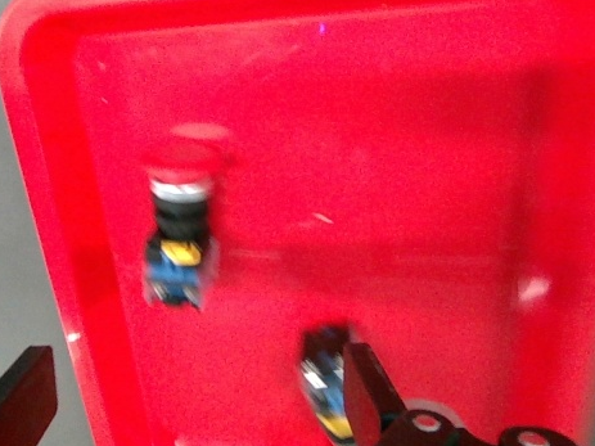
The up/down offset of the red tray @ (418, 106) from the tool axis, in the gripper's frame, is 0.094 metres up.
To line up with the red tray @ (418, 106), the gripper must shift right.
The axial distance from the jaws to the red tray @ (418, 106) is 0.067 metres.
